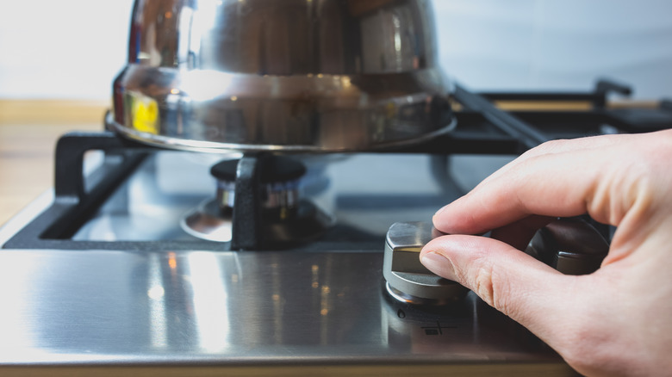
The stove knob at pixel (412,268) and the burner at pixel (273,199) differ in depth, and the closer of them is the stove knob.
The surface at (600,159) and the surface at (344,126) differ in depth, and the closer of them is the surface at (600,159).
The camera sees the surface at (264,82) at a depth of 46 cm.
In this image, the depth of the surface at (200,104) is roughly 46 cm.
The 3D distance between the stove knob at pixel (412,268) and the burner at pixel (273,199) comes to 15 cm.
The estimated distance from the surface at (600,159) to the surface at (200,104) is 22 cm.
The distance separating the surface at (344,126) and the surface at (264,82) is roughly 5 cm.
